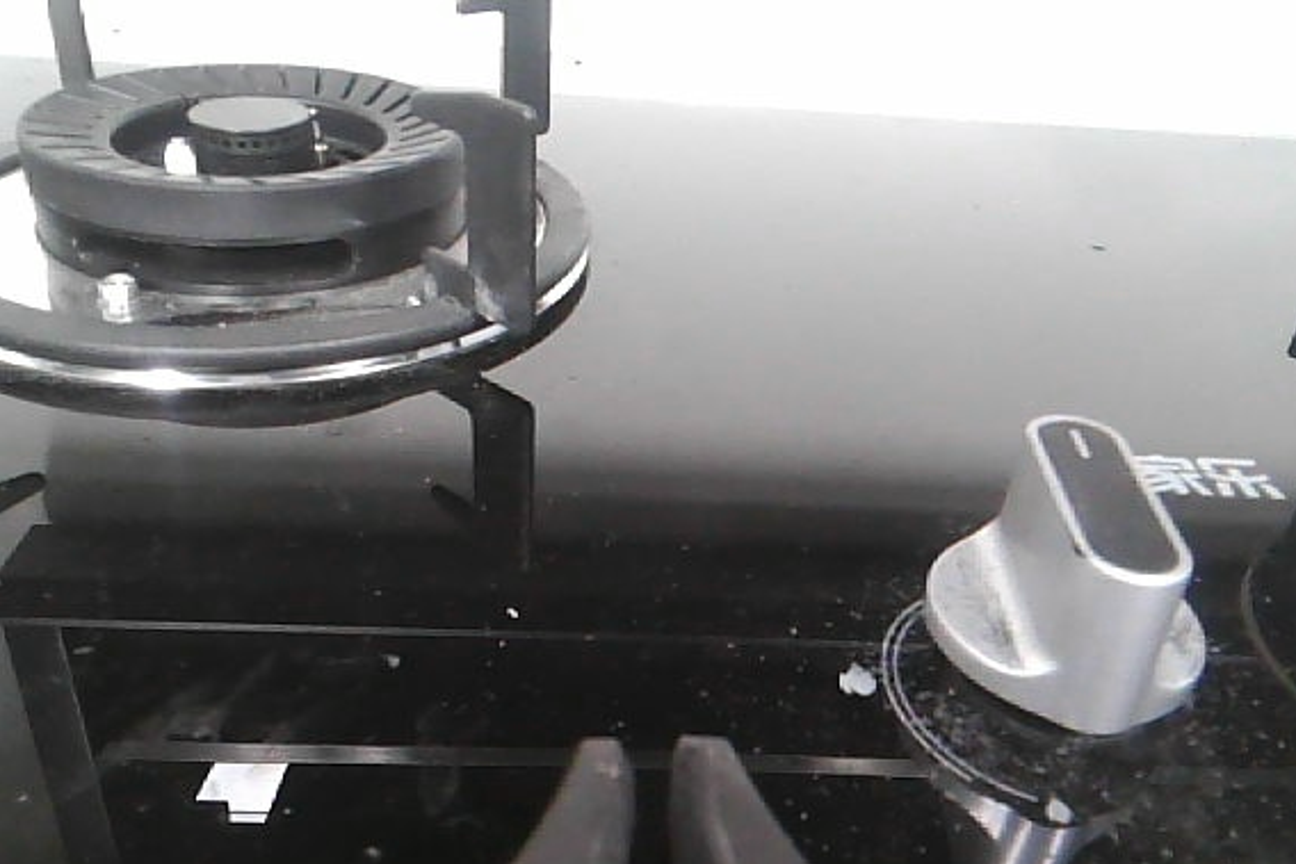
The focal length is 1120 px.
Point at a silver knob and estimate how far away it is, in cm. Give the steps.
Position in the image: (1057, 605)
Edges: (1011, 703), (1152, 496)
Size in the image = √((1152 - 1011)² + (703 - 496)²) = 250 px
Actual size ≈ 3.7 cm
Distance from the camera = focal length · actual size / size in the image = 1120 · 3.7 / 250 = 16.6 cm
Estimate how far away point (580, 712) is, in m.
0.18
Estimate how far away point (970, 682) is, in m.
0.19
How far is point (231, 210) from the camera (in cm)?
27.3
